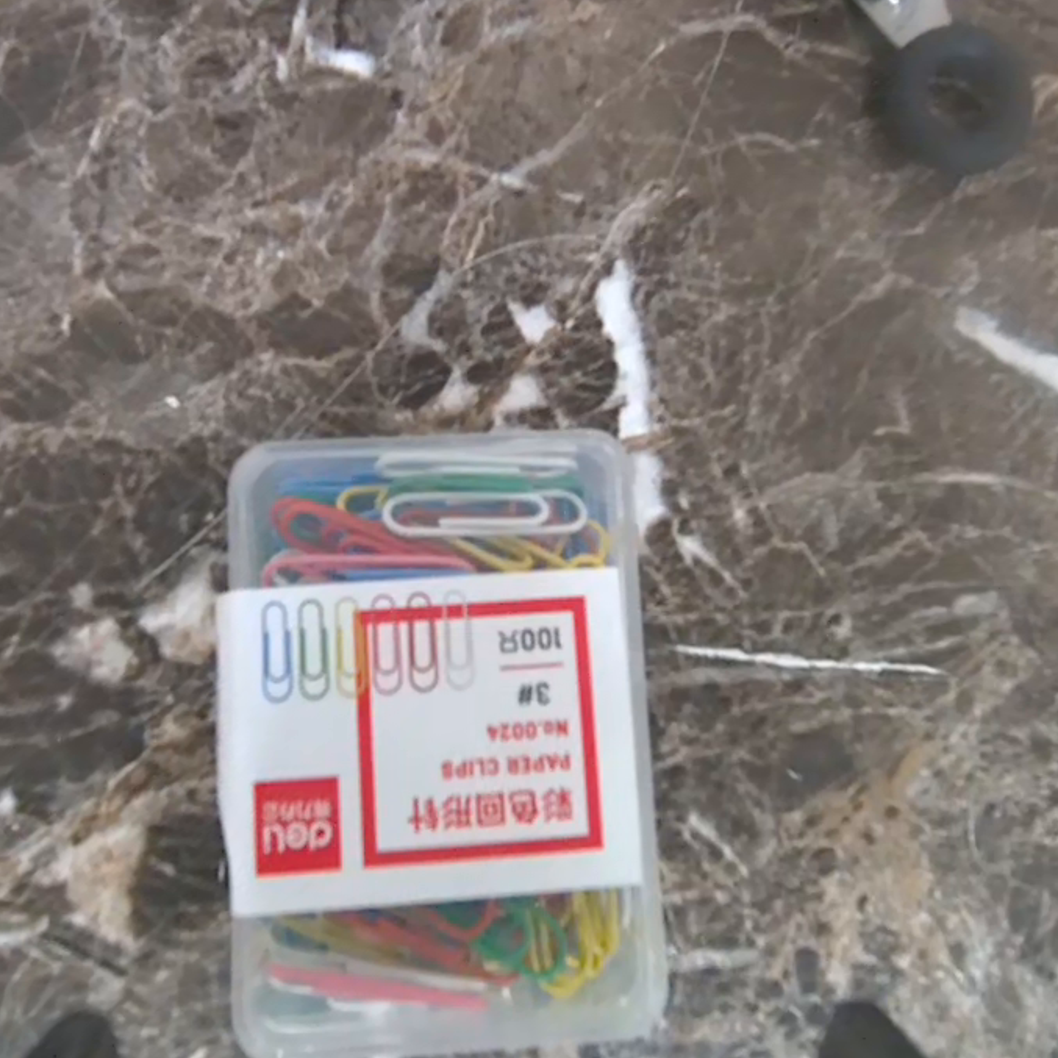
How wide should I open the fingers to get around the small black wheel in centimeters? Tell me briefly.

My estimate is 2.4 centimetres.

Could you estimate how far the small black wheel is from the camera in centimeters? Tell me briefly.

The depth is 16.5 centimetres.

